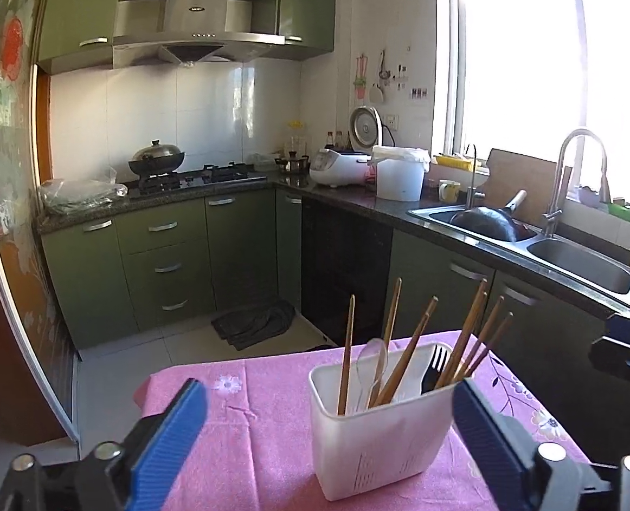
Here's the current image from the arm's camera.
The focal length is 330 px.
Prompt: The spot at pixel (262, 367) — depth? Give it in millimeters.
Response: approximately 497 mm

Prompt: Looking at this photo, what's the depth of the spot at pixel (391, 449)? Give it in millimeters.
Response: approximately 261 mm

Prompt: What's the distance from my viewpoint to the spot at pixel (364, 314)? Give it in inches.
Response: approximately 53.1 in

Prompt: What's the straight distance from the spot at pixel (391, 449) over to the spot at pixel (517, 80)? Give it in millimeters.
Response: approximately 1594 mm

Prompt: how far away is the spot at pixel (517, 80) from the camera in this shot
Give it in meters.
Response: approximately 1.169 m

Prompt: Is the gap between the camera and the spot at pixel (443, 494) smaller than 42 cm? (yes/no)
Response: yes

